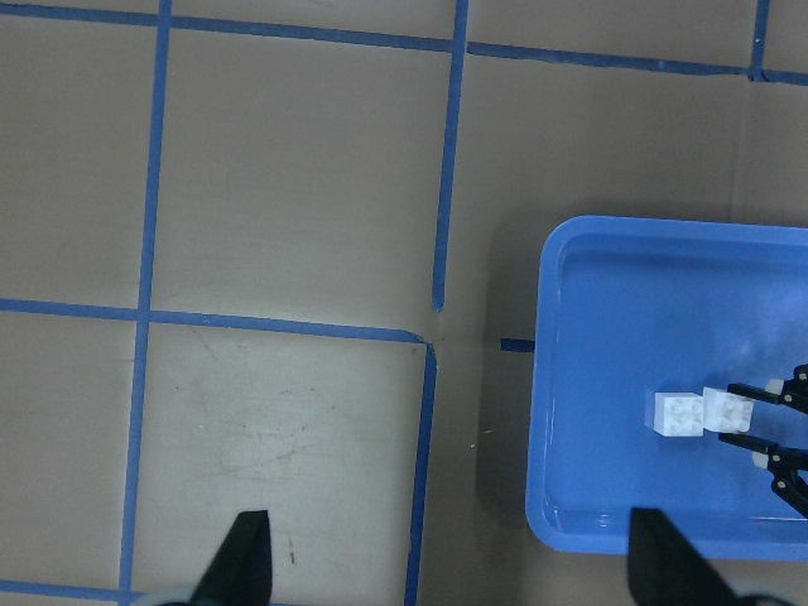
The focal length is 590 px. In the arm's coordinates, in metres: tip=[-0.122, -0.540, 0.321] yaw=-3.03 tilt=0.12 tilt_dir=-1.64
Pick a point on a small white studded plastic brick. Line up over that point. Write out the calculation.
Small white studded plastic brick: at (727, 410)
Going straight down, the gripper lands at: (417, 375)
Gap right in the image ≈ 0.246 m
Gap up in the image ≈ -0.031 m
Image right, in the arm's axes = (cos(yaw), sin(yaw)) = (cos(-3.03), sin(-3.03)) = (-0.994, -0.111)
Image up, in the arm's axes = (-sin(yaw), cos(yaw)) = (0.111, -0.994)
Move = gap right · image right + gap up · image up = 0.246 · (-0.994, -0.111) + (-0.031) · (0.111, -0.994) = (-0.248, 0.004) m
Goal = tip + move = (-0.122, -0.540) + (-0.248, 0.004) = (-0.370, -0.536) m
Distance to move = √((-0.248)² + 0.004²) = 0.248 m
Lined up before the move (within 0.02 m)? 0.248 ≥ 0.02, so no
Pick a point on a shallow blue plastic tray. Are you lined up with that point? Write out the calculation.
Shallow blue plastic tray: at (654, 306)
Going straight down, the gripper lands at: (417, 375)
Gap right in the image ≈ 0.199 m
Gap up in the image ≈ 0.054 m
Image right, in the arm's axes = (cos(yaw), sin(yaw)) = (cos(-3.03), sin(-3.03)) = (-0.994, -0.111)
Image up, in the arm's axes = (-sin(yaw), cos(yaw)) = (0.111, -0.994)
Move = gap right · image right + gap up · image up = 0.199 · (-0.994, -0.111) + 0.054 · (0.111, -0.994) = (-0.192, -0.076) m
Goal = tip + move = (-0.122, -0.540) + (-0.192, -0.076) = (-0.314, -0.616) m
Distance to move = √((-0.192)² + (-0.076)²) = 0.206 m
Lined up (within 0.02 m)? 0.206 ≥ 0.02, so no
